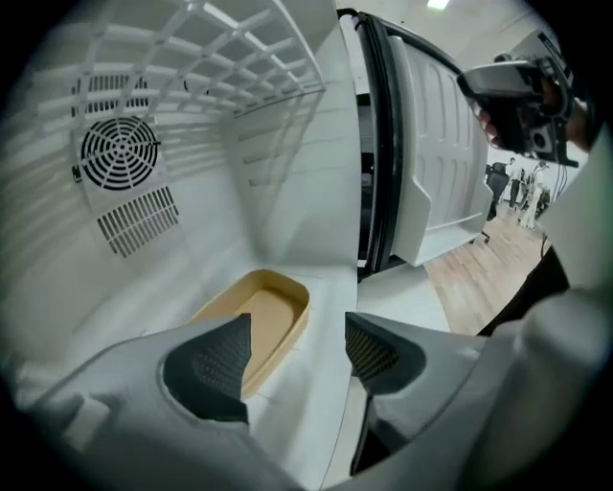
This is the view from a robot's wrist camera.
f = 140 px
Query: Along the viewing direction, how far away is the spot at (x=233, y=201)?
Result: 24 cm
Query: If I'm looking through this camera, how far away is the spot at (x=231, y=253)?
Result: 24 cm
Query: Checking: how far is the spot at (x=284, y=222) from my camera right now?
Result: 27 cm
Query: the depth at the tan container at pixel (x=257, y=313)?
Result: 19 cm
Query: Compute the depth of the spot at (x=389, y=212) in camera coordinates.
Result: 21 cm
